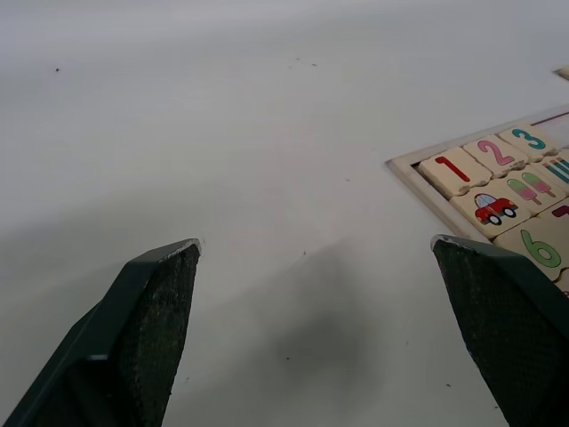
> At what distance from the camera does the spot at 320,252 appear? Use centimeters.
15.0 centimeters
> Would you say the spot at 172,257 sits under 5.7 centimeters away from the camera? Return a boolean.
false
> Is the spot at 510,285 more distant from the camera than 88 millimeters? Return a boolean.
false
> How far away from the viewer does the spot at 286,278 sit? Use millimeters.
140 millimeters
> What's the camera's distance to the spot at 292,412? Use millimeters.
108 millimeters
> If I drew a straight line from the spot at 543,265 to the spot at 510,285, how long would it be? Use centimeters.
11.9 centimeters
